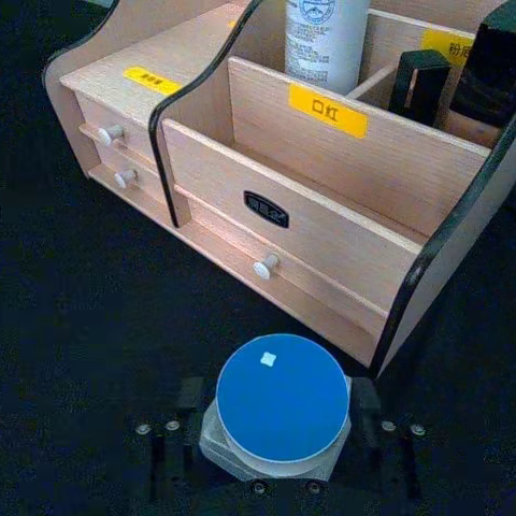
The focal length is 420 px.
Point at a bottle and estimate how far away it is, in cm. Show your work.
Position in the image: (326, 29)
Endpoints: (286, 47), (362, 47)
Span in pixels = 362 − 286 = 76 px
Real span ≈ 4.2 cm
Depth = focal length × real span / span in pixels = 420 × 4.2 / 76 = 23.2 cm
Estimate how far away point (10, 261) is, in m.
0.29
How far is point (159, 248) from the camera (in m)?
0.30
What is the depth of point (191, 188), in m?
0.26
